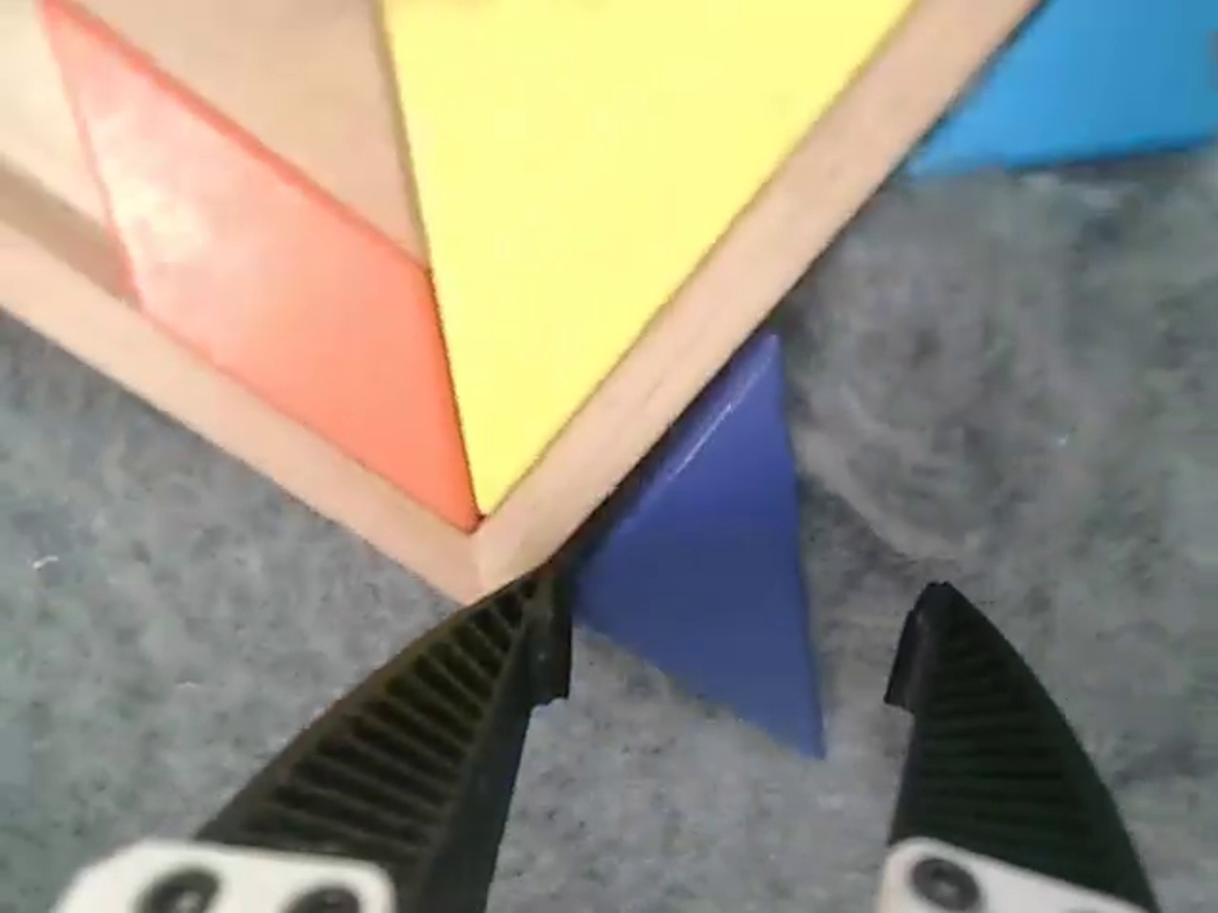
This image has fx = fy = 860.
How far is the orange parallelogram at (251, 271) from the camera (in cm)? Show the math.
Real size ≈ 2.5 cm
Opposite edges: (194, 349), (316, 186)
Size in pixels = √((316 − 194)² + (349 − 186)²) = 204 px
Depth = focal length × real size / size in pixels = 860 × 2.5 / 204 = 10.5 cm
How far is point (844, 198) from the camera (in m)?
0.10
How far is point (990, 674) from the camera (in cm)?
10.0
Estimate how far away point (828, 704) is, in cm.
13.6
